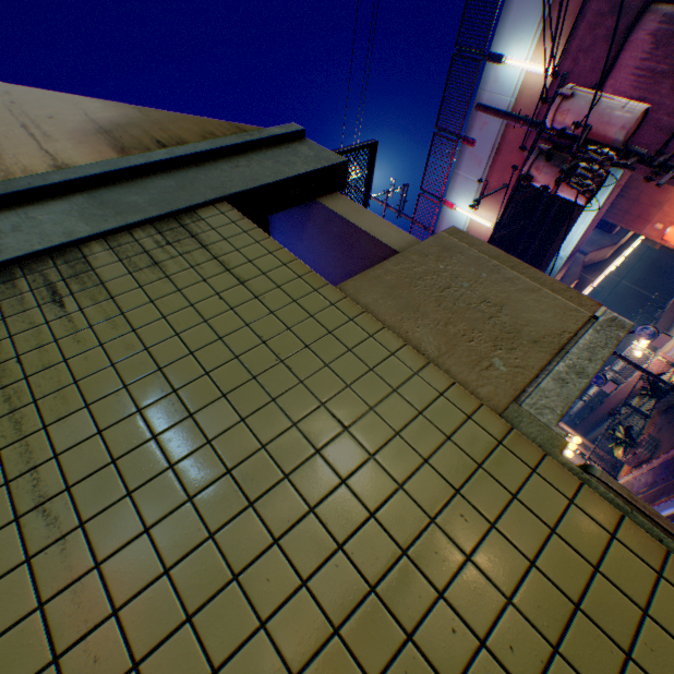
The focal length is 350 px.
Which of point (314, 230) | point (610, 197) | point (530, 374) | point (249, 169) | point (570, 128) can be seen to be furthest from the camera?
point (610, 197)

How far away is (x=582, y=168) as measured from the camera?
6957mm

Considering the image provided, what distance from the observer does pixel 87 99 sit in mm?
3652

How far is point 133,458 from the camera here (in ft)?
3.94

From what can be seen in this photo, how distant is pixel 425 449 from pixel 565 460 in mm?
560

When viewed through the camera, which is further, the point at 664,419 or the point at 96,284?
the point at 664,419

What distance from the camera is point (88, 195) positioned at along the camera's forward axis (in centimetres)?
228

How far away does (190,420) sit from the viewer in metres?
1.31

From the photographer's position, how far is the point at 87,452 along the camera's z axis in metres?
1.20

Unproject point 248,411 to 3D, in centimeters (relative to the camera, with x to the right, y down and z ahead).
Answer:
(-34, 29, 135)

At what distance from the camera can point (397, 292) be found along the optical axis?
196 cm

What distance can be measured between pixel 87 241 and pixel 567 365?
264cm

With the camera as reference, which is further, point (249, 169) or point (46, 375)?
point (249, 169)

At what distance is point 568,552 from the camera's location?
109cm

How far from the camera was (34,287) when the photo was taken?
1.73 metres

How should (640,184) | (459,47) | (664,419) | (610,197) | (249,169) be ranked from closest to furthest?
(249,169)
(459,47)
(664,419)
(610,197)
(640,184)

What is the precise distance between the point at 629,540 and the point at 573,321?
1116 mm

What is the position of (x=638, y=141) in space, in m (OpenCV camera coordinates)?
(7.97, -5.18, 9.21)

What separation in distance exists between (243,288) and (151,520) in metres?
1.11

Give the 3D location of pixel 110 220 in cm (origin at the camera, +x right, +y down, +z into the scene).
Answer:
(-136, -70, 210)

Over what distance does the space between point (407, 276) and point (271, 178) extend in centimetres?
136

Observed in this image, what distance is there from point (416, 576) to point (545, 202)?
17789 millimetres

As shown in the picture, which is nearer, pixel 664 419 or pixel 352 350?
pixel 352 350
